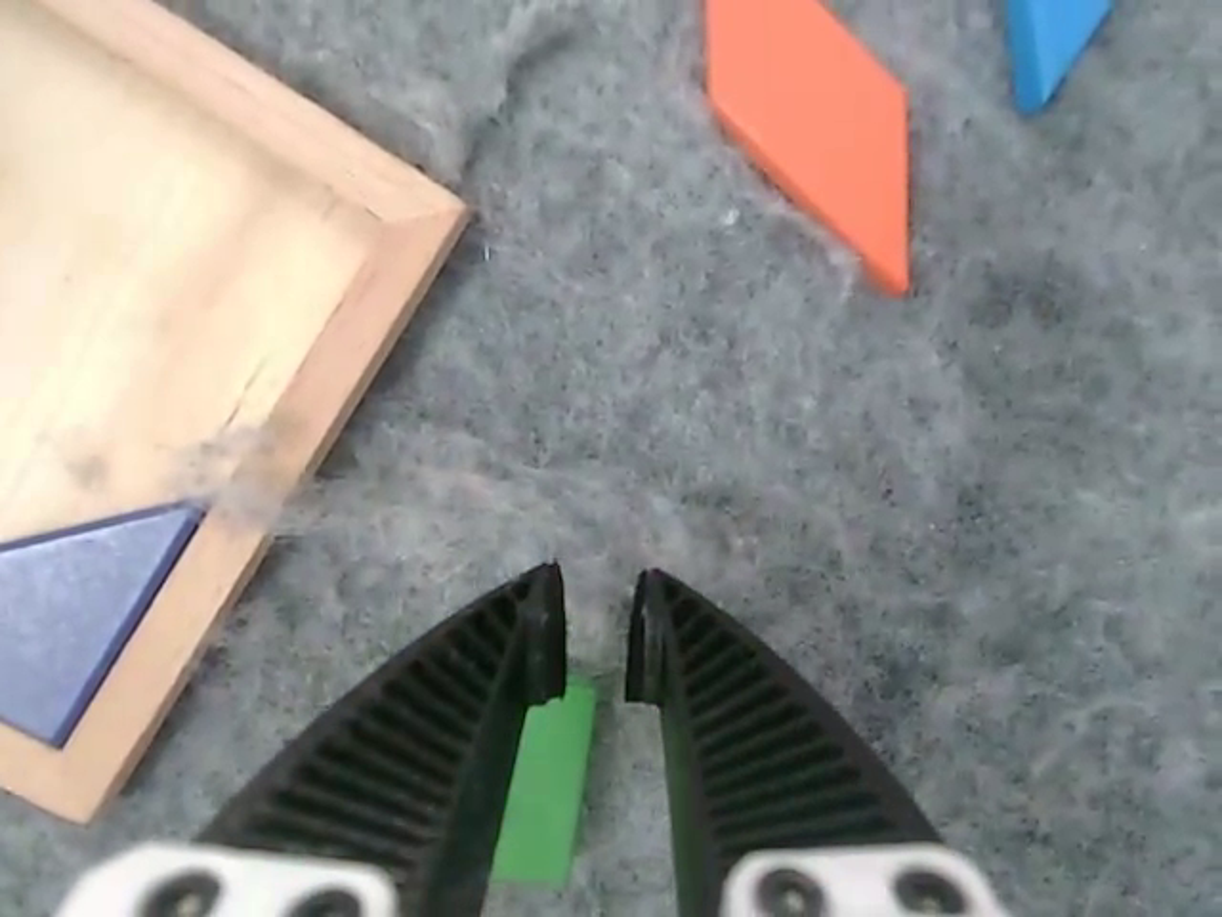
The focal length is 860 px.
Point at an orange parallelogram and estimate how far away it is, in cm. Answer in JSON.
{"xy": [812, 115], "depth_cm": 15.3}
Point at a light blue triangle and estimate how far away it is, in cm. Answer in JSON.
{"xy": [1051, 39], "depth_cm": 15.8}
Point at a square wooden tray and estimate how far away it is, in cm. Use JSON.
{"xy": [382, 268], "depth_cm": 14.6}
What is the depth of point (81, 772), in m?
0.14
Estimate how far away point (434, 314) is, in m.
0.15
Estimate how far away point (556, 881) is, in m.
0.15
